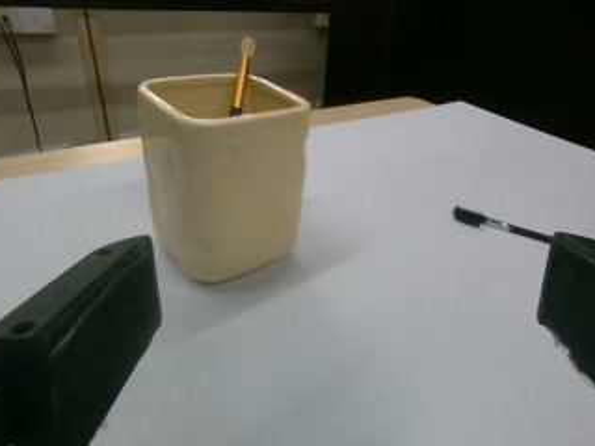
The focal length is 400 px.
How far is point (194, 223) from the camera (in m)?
0.23
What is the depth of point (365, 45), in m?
1.44
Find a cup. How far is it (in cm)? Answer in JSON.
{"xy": [224, 175], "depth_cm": 21.2}
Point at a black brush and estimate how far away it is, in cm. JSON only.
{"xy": [495, 223], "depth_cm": 35.7}
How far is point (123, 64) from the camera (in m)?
1.35
